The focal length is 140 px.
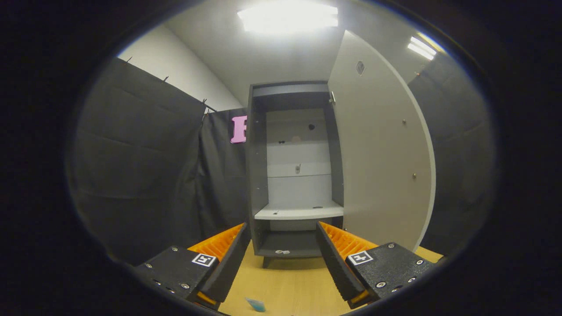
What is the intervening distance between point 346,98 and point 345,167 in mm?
277

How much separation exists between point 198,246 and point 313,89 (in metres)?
0.688

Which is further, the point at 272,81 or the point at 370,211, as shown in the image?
the point at 272,81

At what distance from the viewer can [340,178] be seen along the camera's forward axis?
1.967 feet

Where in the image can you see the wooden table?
[285, 281]

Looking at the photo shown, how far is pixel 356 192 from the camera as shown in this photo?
0.392 meters

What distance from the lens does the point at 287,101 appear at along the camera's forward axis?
0.677 m

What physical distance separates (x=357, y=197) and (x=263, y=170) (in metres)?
0.447

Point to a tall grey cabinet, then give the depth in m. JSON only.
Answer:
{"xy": [293, 171], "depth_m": 0.774}

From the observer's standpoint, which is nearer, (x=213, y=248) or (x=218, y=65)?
(x=213, y=248)

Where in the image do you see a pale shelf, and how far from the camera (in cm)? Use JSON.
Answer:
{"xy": [299, 213], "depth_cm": 51.8}

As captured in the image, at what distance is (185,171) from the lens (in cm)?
94.1

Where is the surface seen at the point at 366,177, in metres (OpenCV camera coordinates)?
(0.219, 0.042, 0.341)

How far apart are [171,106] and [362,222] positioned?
56.61 inches

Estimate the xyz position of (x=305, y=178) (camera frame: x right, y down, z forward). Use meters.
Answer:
(0.111, 0.093, 0.761)

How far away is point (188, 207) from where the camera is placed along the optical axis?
867 mm

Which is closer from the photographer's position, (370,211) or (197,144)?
(370,211)

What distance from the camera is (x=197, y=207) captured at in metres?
0.946

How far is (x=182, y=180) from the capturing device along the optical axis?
0.897m

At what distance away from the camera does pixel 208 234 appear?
91.0 cm
